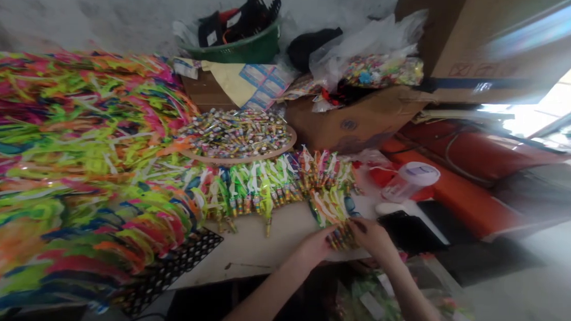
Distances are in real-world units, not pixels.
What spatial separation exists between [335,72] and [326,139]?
0.248m

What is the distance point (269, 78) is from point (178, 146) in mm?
447

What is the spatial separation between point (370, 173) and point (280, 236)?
42.3 centimetres

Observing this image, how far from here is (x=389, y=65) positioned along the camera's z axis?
434mm

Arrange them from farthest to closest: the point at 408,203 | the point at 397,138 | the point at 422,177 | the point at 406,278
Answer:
the point at 397,138, the point at 408,203, the point at 422,177, the point at 406,278

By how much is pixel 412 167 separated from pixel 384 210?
17.8 centimetres

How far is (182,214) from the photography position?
0.963ft

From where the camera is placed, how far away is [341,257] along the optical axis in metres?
0.332

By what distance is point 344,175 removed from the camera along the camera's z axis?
1.807 feet

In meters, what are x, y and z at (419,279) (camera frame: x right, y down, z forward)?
(0.543, 0.639, 0.562)

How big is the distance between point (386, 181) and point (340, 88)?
42.2 centimetres

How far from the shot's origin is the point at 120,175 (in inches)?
21.79

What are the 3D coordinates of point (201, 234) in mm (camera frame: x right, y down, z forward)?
(-192, 230, 378)

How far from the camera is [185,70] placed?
574 mm

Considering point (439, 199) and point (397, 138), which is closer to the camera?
point (439, 199)

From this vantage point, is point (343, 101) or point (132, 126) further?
point (132, 126)

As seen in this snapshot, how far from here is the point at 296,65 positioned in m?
0.641

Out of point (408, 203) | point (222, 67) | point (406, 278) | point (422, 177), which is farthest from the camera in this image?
point (222, 67)

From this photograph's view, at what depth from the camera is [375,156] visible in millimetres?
627

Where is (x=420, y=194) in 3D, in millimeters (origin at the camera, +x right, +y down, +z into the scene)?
(445, 147, 487)

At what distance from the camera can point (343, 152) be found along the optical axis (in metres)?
0.632

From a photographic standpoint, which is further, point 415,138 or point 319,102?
point 415,138

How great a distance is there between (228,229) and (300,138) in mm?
488
